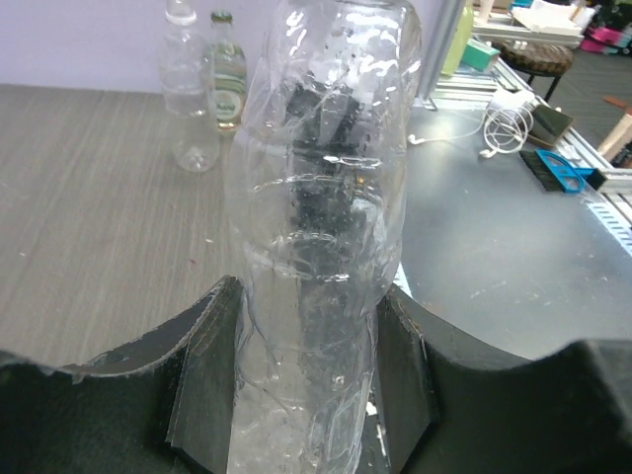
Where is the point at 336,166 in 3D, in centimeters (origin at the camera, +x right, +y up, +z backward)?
(0.6, 2.2, -11.7)

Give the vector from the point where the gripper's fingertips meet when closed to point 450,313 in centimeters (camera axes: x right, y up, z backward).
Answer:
(15.0, -6.3, -27.3)

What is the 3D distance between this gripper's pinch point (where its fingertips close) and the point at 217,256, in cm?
30.9

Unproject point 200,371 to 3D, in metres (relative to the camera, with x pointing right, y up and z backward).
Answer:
(-0.024, -0.028, -0.081)

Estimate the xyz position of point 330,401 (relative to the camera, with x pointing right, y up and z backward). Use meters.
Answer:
(0.005, -0.057, -0.136)

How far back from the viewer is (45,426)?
4.0 centimetres

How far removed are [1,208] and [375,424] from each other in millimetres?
473

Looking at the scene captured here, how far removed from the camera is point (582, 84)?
314.4 cm

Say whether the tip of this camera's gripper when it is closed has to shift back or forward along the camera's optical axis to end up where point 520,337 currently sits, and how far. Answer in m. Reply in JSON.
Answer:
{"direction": "forward", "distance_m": 0.263}

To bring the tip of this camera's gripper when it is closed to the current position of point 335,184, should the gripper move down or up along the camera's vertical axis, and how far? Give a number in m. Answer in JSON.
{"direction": "up", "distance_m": 0.035}

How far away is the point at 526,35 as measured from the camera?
1109 mm

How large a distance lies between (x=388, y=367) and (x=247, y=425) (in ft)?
0.21

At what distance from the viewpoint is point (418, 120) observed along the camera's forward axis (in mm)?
706

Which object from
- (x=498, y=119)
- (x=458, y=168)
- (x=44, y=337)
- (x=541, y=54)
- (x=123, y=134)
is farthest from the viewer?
(x=541, y=54)

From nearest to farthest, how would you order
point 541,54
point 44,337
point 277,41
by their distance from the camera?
point 277,41
point 44,337
point 541,54

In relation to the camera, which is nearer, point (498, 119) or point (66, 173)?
point (66, 173)

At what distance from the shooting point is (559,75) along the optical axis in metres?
1.48

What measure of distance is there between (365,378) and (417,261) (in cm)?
34.7

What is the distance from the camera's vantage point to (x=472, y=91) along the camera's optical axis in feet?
2.73

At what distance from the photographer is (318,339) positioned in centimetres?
12.5

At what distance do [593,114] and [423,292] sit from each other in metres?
3.15

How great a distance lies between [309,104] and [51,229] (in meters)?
0.44

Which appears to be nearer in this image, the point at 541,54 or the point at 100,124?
the point at 100,124

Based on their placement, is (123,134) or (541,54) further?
(541,54)

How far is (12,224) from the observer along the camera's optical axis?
0.43 meters

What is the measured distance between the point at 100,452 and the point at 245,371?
83mm

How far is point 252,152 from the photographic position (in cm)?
11.7
